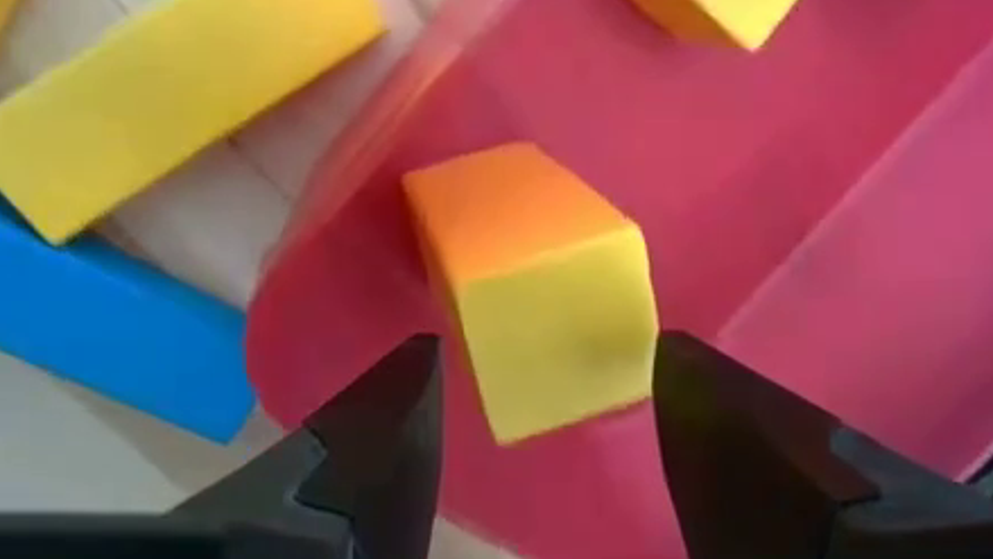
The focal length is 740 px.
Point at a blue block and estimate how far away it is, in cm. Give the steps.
Pixel: (68, 306)
Edge pixels: (40, 366), (96, 240)
Size in pixels = √((96 − 40)² + (366 − 240)²) = 138 px
True size ≈ 2.7 cm
Depth = focal length × true size ÷ size in pixels = 740 × 2.7 ÷ 138 = 14.5 cm
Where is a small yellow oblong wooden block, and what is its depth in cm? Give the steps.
Pixel: (537, 252)
Edge pixels: (453, 310), (646, 250)
Size in pixels = √((646 − 453)² + (310 − 250)²) = 202 px
True size ≈ 3.0 cm
Depth = focal length × true size ÷ size in pixels = 740 × 3.0 ÷ 202 = 11.0 cm
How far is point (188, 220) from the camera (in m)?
0.155
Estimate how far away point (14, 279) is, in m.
0.137
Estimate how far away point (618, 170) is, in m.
0.172
